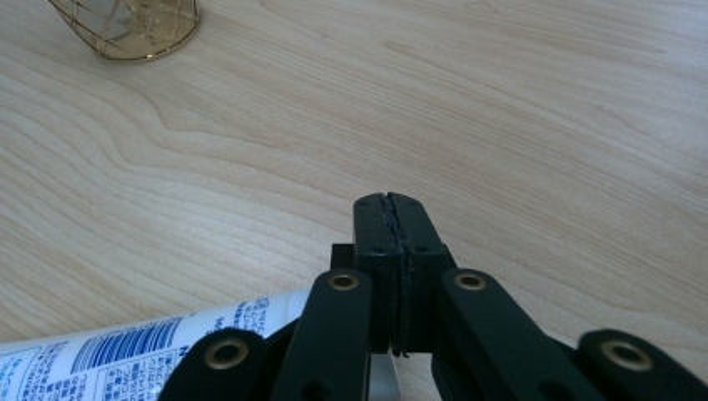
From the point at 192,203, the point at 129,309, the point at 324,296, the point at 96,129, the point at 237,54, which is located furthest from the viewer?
the point at 237,54

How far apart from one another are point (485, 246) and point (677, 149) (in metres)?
0.105

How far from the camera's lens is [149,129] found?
7.20 inches

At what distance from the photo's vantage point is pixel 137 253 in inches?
5.89

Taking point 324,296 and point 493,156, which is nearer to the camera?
point 324,296

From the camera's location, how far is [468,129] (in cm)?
17.4

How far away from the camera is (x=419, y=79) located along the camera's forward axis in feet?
0.632

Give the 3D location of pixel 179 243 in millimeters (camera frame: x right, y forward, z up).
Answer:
(-72, 151, -17)

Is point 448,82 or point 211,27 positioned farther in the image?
point 211,27

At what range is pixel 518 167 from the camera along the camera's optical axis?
0.533 ft

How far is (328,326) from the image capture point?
0.060m

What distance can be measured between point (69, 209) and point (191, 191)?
55 millimetres

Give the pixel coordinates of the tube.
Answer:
(126, 355)

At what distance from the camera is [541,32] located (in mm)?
207

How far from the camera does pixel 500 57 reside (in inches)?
7.80

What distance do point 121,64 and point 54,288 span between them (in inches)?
5.23

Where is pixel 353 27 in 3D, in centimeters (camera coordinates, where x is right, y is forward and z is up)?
(0.0, 21.7, 10.4)

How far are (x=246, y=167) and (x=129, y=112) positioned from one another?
0.078 m
